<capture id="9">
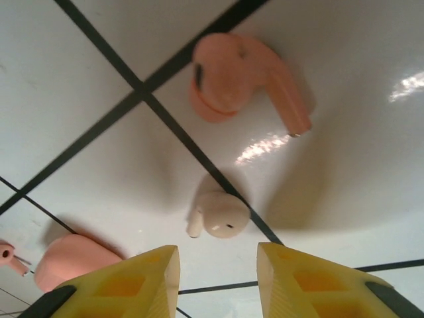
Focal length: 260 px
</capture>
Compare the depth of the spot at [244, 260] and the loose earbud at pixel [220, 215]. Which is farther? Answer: the spot at [244, 260]
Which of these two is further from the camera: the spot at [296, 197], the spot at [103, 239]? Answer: the spot at [103, 239]
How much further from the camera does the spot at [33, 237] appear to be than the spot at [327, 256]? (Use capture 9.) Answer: approximately 6 cm
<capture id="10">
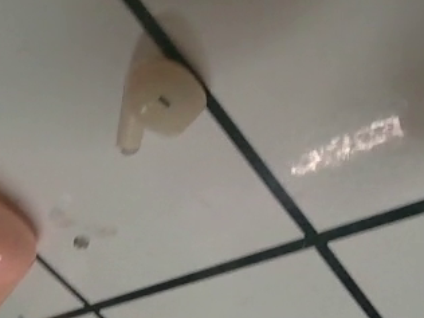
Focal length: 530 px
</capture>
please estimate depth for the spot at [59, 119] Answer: approximately 14 cm
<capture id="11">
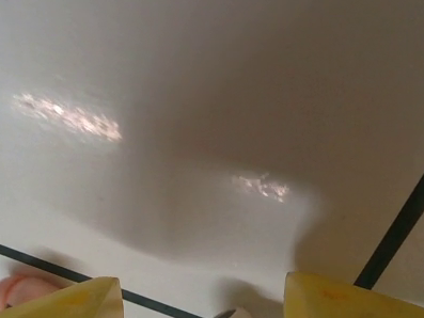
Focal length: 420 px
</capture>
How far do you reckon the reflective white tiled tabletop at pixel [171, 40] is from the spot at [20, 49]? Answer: approximately 3 cm
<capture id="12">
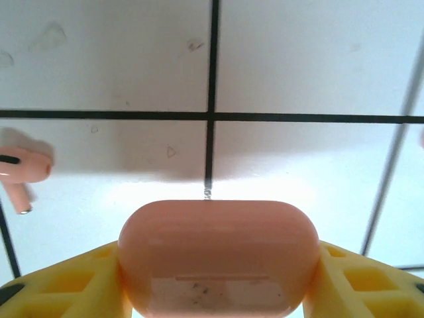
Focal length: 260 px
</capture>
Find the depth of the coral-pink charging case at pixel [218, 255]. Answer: approximately 7 cm
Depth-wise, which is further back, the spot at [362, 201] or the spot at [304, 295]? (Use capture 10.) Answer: the spot at [304, 295]
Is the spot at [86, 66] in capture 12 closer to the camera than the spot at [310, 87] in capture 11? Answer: nope
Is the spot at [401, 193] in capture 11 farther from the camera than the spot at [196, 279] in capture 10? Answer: nope
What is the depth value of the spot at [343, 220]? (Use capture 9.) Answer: approximately 9 cm
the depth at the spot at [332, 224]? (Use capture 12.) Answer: approximately 15 cm
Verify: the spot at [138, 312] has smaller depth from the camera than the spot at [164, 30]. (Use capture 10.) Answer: nope
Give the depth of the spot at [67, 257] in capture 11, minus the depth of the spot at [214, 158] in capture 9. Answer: 3 cm
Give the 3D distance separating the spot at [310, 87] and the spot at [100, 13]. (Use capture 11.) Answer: approximately 4 cm
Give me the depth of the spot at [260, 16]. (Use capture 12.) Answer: approximately 11 cm
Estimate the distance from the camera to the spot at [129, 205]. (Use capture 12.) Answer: approximately 13 cm
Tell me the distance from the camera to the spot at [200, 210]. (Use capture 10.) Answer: approximately 14 cm
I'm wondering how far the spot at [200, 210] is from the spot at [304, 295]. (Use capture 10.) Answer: approximately 4 cm
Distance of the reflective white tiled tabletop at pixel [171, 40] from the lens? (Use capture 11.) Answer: approximately 7 cm
